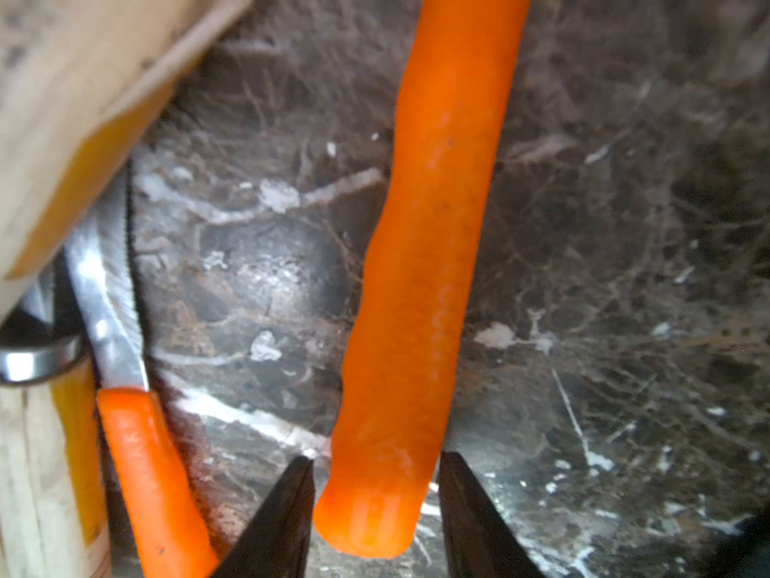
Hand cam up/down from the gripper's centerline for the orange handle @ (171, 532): Down
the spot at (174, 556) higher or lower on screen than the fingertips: Lower
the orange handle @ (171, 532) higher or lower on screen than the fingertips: Lower
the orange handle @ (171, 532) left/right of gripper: Left
